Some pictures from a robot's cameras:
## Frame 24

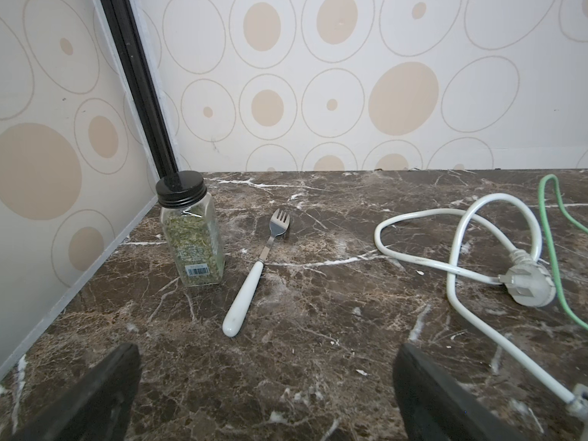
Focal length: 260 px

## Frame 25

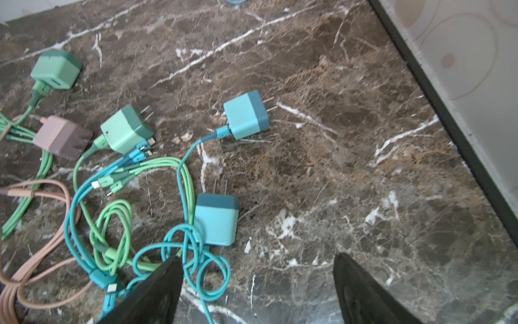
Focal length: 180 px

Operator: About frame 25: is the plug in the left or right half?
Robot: left
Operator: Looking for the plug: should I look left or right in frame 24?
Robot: right
